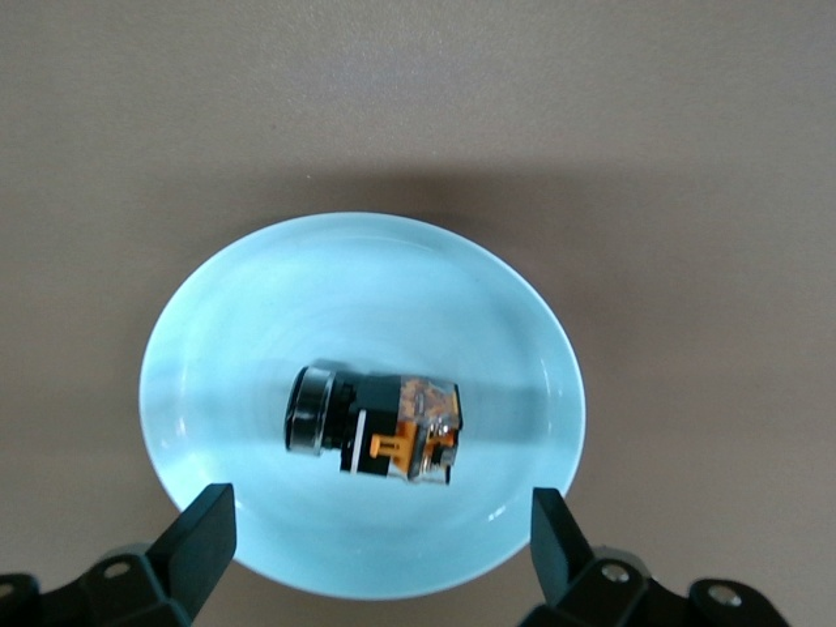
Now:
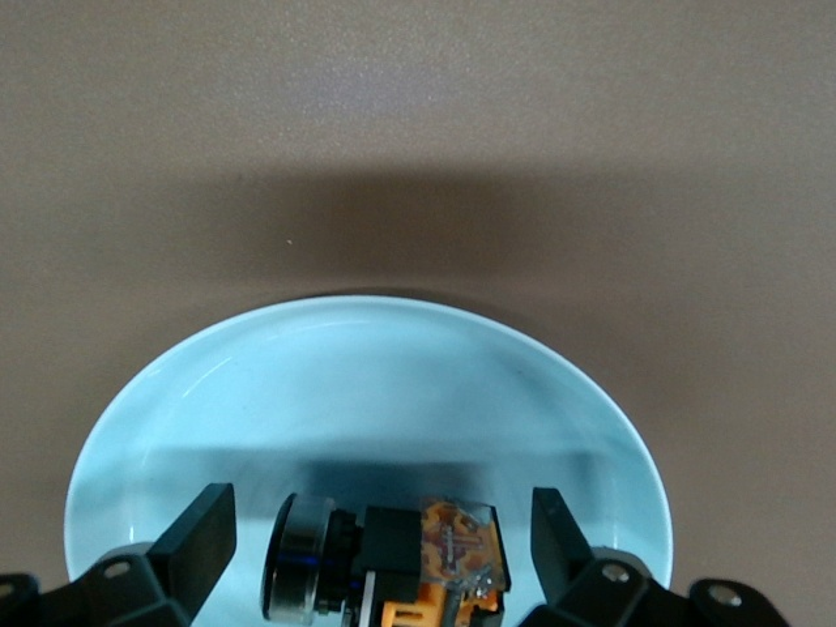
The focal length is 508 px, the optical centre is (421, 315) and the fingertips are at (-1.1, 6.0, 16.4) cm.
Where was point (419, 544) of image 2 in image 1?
[399, 399]
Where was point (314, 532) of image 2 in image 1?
[322, 390]
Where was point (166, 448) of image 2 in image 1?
[211, 335]
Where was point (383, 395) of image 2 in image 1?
[377, 295]
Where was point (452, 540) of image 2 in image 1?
[423, 401]
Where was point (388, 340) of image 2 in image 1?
[383, 251]
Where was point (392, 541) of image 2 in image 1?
[378, 395]
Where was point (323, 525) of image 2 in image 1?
[328, 386]
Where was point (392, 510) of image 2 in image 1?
[380, 378]
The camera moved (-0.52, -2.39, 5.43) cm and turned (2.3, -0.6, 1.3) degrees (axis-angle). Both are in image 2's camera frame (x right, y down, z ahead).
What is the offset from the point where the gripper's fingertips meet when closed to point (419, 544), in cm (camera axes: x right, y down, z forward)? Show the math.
In image 1: (399, 399)
Lens distortion: small
With the camera's turn undone = (399, 399) rotated by (-2.3, 0.6, -1.3) degrees = (406, 420)
Parallax in y = 420 - 544 = -124 px
Pixels from centre = 420 - 315 = 105 px
Depth = (focal length · move down - pixels from centre · move ahead) / parallax = (508 · (-2.39) - 105 · 5.43) / (-124) = (-1214.12 - 570.15) / (-124) = -1784.27 / (-124) = 14.4 cm
Right of the camera = (x - centre x) · depth / focal length = (419 - 421) · 14.4 / 508 = -0.1 cm
Down from the camera = (y - centre y) · depth / focal length = (544 - 315) · 14.4 / 508 = 6.5 cm
From the fingertips = (right, down, depth) - fingertips = (-0.1, 6.5, 14.4) - (-1.1, 6.0, 16.4) = (1.0, 0.5, -2.0) cm
Between the fingers? yes
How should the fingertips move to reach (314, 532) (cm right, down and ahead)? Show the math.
In image 1: (322, 390)
Lens distortion: small
With the camera's turn undone = (322, 390) rotated by (-2.3, 0.6, -1.3) degrees = (329, 413)
Parallax in y = 413 - 532 = -119 px
Pixels from centre = 413 - 315 = 98 px
Depth = (focal length · move down - pixels from centre · move ahead) / parallax = (508 · (-2.39) - 98 · 5.43) / (-119) = (-1214.12 - 532.14) / (-119) = -1746.26 / (-119) = 14.7 cm
Right of the camera = (x - centre x) · depth / focal length = (314 - 421) · 14.7 / 508 = -3.1 cm
Down from the camera = (y - centre y) · depth / focal length = (532 - 315) · 14.7 / 508 = 6.3 cm
From the fingertips = (right, down, depth) - fingertips = (-3.1, 6.3, 14.7) - (-1.1, 6.0, 16.4) = (-2.0, 0.3, -1.7) cm
Between the fingers? maybe
